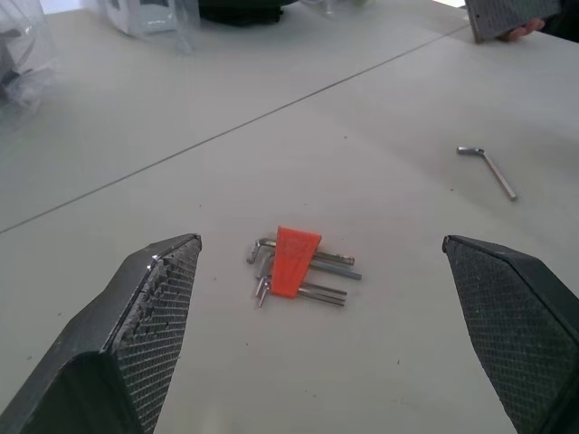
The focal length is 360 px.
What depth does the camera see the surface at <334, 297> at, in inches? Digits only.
8.0
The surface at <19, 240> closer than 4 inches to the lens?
No.
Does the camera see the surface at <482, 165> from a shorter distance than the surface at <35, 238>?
No.
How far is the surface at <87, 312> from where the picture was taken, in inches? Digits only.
2.5
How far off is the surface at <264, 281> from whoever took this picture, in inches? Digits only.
8.2
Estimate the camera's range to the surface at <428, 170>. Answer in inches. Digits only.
11.9
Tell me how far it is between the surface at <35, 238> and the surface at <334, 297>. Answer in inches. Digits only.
7.3
